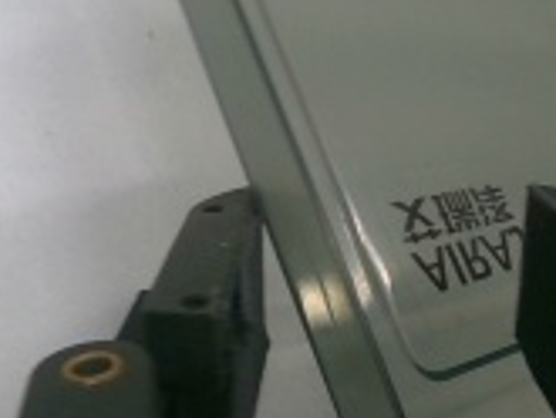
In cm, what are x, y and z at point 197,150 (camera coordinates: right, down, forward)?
(-1.4, -1.0, 12.9)

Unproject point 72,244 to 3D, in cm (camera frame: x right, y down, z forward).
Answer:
(-3.1, 0.6, 11.3)

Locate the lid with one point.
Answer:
[483,123]

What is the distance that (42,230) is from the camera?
0.11 meters

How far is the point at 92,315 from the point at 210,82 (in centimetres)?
4.9

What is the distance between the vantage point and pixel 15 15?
130mm

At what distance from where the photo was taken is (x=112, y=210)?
0.12m

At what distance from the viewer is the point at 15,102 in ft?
0.40

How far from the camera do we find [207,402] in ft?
0.24

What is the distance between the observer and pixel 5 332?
0.10 meters

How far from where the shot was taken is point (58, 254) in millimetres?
111

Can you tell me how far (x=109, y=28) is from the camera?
0.455 feet

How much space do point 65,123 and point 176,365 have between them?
0.210 feet

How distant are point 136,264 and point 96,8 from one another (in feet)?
0.17
